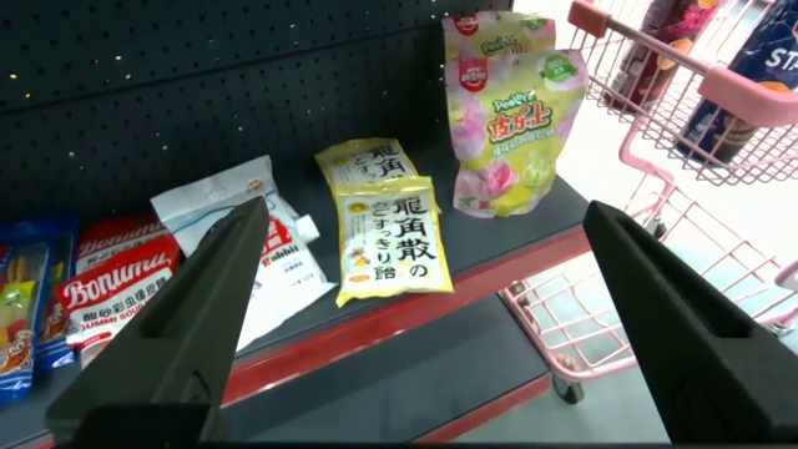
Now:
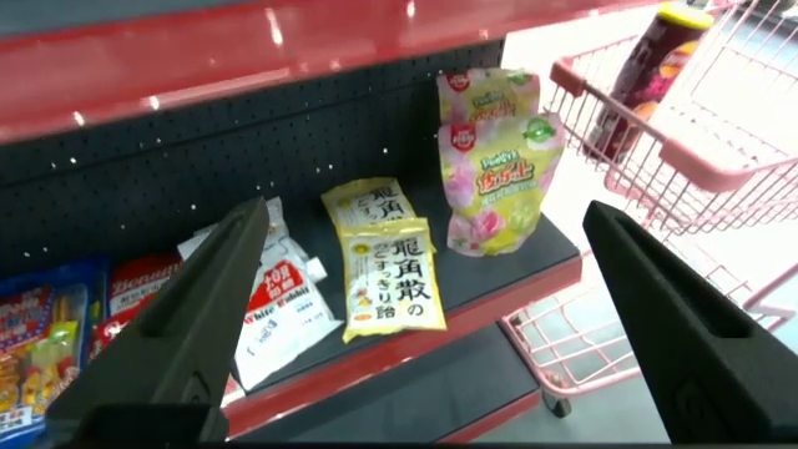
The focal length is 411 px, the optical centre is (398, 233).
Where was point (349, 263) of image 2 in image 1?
[345, 222]
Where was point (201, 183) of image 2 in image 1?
[180, 134]
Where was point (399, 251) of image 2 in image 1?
[400, 209]
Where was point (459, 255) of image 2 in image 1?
[466, 215]
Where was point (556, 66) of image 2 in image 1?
[576, 4]
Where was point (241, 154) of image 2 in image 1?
[224, 100]
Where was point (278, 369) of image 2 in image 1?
[264, 335]
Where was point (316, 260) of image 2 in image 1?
[307, 218]
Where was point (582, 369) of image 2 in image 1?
[597, 351]
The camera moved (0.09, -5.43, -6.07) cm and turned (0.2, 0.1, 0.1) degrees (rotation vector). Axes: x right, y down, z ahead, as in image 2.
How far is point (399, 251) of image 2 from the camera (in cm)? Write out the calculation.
Same point in image 1: (400, 209)
Lens distortion: small
Without the rotation = (400, 209) rotated by (-0.2, -0.1, -0.1) degrees = (399, 210)
Shift in y = 210 - 251 = -41 px
Pixels from centre = 210 - 233 = -23 px
Depth = (focal length * move down - pixels from centre * move ahead) / shift = (411 * (-5.43) - (-23) * (-6.07)) / (-41) = (-2231.73 - 139.61) / (-41) = -2371.34 / (-41) = 57.8 cm
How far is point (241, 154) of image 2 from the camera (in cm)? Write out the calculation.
Same point in image 1: (224, 100)
Lens distortion: small
Without the rotation = (224, 100) rotated by (-0.2, -0.1, -0.1) degrees = (223, 102)
Shift in y = 102 - 154 = -52 px
Pixels from centre = 102 - 233 = -131 px
Depth = (focal length * move down - pixels from centre * move ahead) / shift = (411 * (-5.43) - (-131) * (-6.07)) / (-52) = (-2231.73 - 795.17) / (-52) = -3026.9 / (-52) = 58.2 cm
